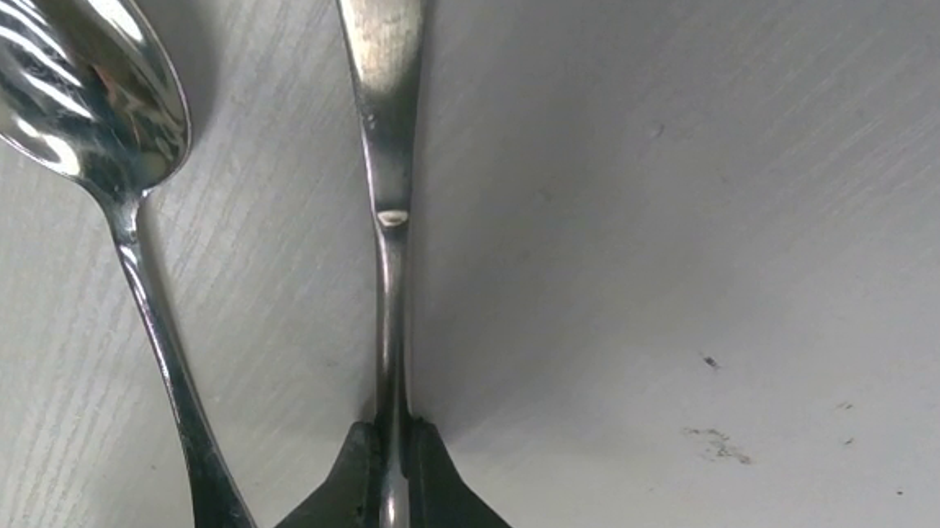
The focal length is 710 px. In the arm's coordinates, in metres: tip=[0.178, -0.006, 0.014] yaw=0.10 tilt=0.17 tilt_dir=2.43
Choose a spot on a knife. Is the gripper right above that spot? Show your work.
Knife: pixel (383, 85)
Spot straight below the gripper: (399, 427)
Error right in the image ≈ -0.001 m
Error up in the image ≈ 0.076 m
Image right, in the arm's axes = (cos(yaw), sin(yaw)) = (cos(0.10), sin(0.10)) = (0.995, 0.100)
Image up, in the arm's axes = (-sin(yaw), cos(yaw)) = (-0.100, 0.995)
Move = error right * image right + error up * image up = -0.001 * (0.995, 0.100) + 0.076 * (-0.100, 0.995) = (-0.009, 0.076) m
Target = tip + move = (0.178, -0.006) + (-0.009, 0.076) = (0.169, 0.070) m
Length of the move = sqrt((-0.009)^2 + 0.076^2) = 0.077 m
Lined up (within 0.02 m)? 0.077 >= 0.02, so no
